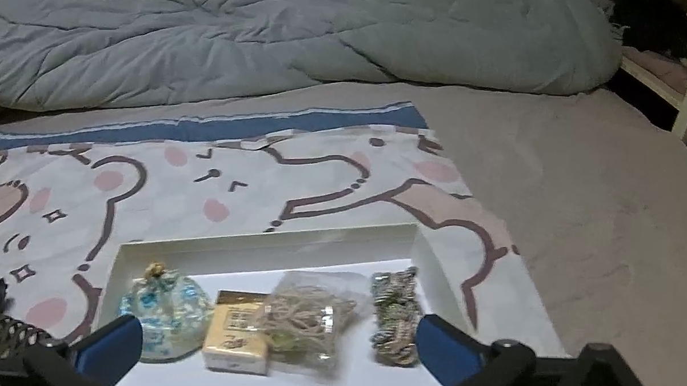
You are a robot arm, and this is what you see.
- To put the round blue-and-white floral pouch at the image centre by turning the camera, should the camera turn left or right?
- Left.
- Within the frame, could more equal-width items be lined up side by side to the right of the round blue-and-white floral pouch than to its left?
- Yes.
